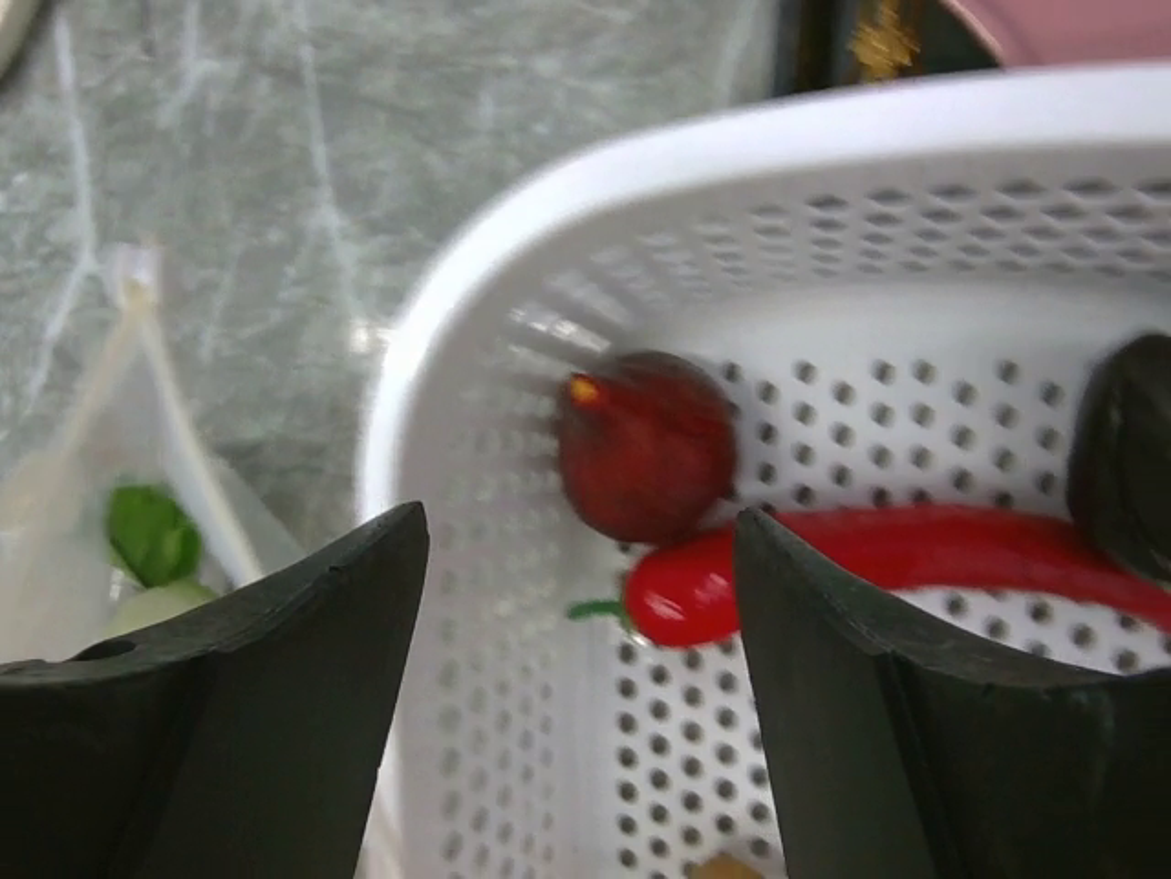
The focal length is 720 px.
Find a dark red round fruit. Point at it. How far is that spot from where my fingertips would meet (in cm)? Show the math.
Where the fingertips would meet: at (573, 525), depth ≈ 14.9 cm
Dark red round fruit: at (644, 422), depth ≈ 17.2 cm
Ahead = object depth − fingertip depth = 17.2 − 14.9 = 2.3 cm
Right of the fingertips ≈ 1.6 cm
Down from the fingertips ≈ -2.2 cm
Total distance = √(ahead² + right² + down²) = √(2.3² + 1.6² + (-2.2)²) = 3.6 cm
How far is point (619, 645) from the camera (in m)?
0.232
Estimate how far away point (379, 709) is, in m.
0.122
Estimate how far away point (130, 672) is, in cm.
6.5
